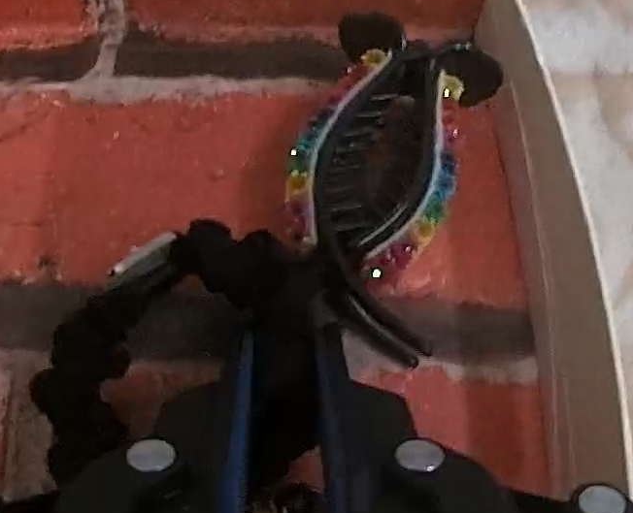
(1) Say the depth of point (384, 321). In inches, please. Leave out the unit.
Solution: 5.3
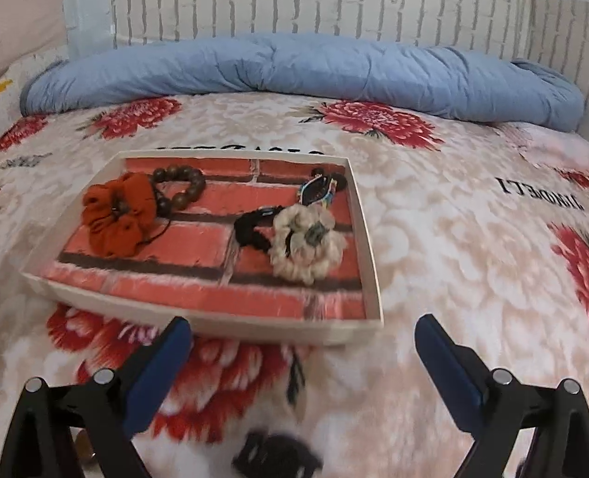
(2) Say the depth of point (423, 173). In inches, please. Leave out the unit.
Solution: 15.2
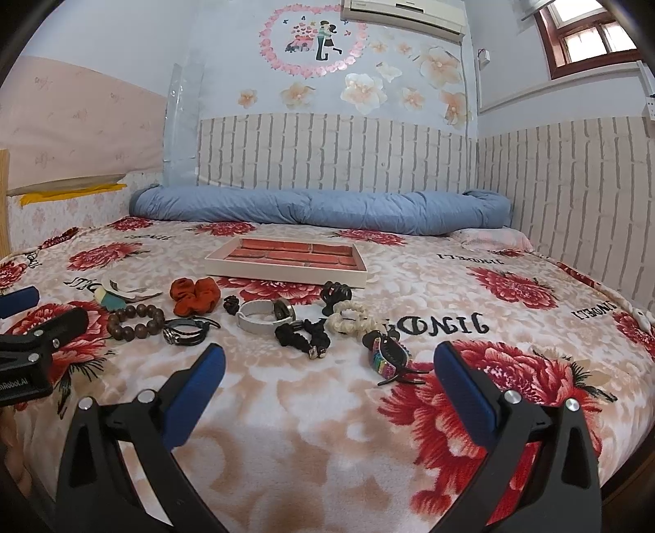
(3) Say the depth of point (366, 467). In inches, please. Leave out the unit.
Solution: 5.3
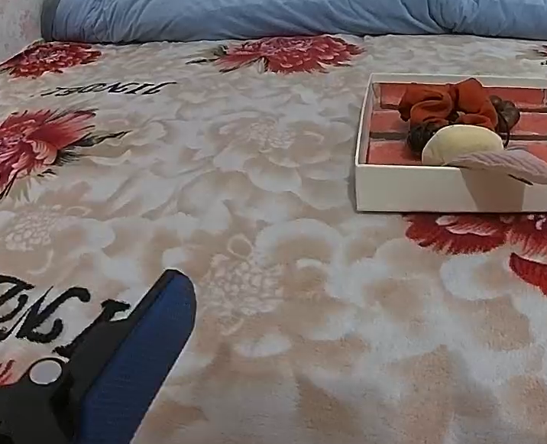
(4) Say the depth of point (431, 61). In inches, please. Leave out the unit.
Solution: 25.4
